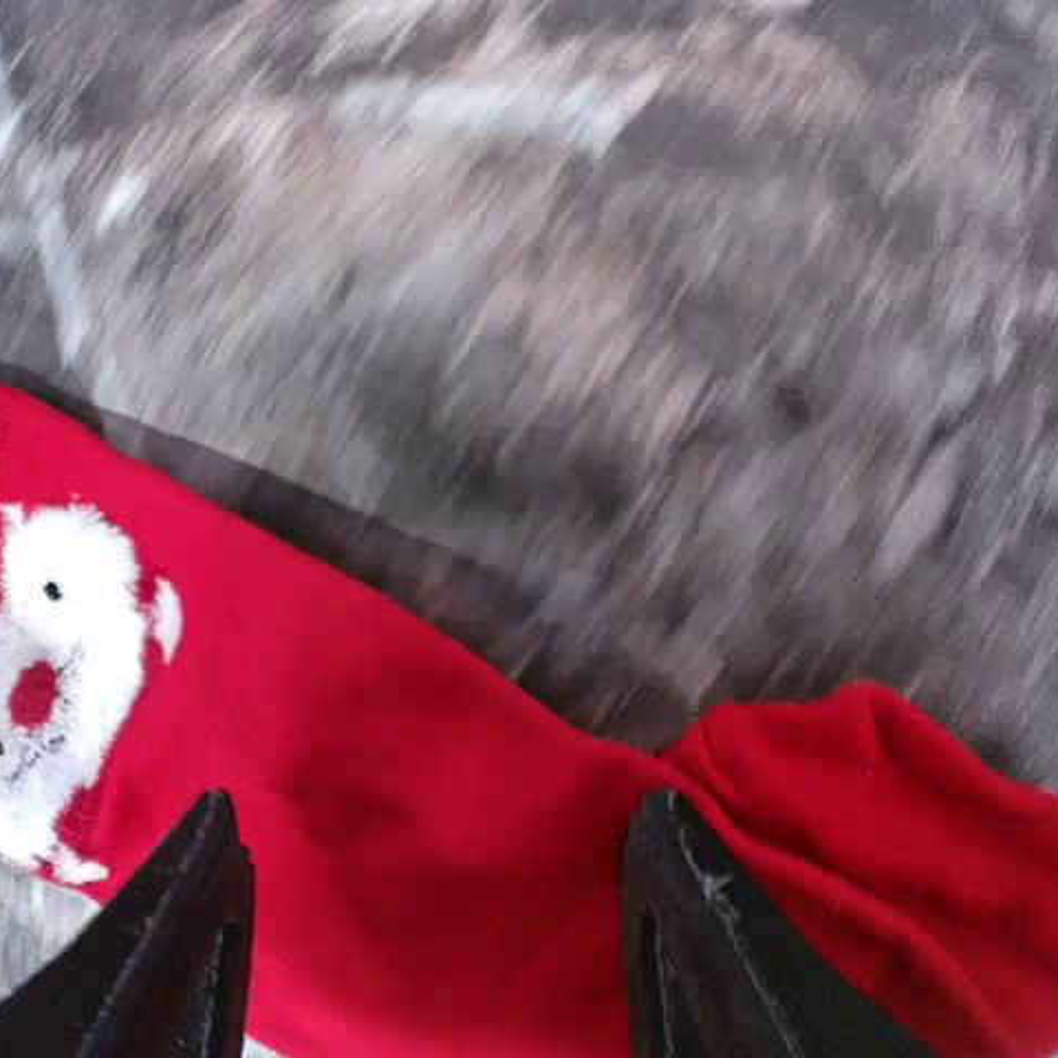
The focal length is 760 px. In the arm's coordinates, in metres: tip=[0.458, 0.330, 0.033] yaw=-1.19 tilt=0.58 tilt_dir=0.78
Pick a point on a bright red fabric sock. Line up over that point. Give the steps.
Bright red fabric sock: at (87, 649)
Spot straight below the gripper: (467, 756)
Gap right in the picture ≈ -0.060 m
Gap up in the picture ≈ 0.010 m
Picture right, in the arm's axes = (cos(yaw), sin(yaw)) = (cos(-1.19), sin(-1.19)) = (0.372, -0.928)
Picture up, in the arm's axes = (-sin(yaw), cos(yaw)) = (0.928, 0.372)
Move = gap right × picture right + gap up × picture up = -0.060 × (0.372, -0.928) + 0.010 × (0.928, 0.372) = (-0.013, 0.059) m
New position = tip + move = (0.458, 0.330) + (-0.013, 0.059) = (0.445, 0.389) m
Distance to move = √((-0.013)² + 0.059²) = 0.060 m
Lined up already (within 0.02 m)? 0.060 ≥ 0.02, so no
